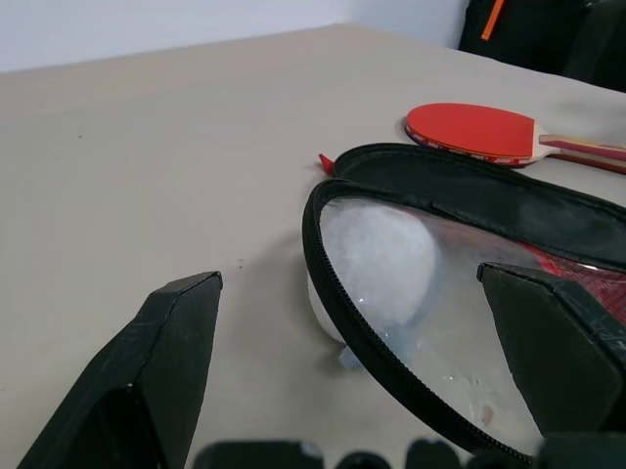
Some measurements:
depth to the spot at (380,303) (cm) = 16.1
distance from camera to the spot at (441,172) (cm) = 33.7
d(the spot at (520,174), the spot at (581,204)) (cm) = 5.3
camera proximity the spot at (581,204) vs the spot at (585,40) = spot at (581,204)
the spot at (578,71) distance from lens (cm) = 91.0
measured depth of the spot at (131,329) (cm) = 6.8
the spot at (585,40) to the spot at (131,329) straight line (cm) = 114.5
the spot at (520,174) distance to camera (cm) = 33.8
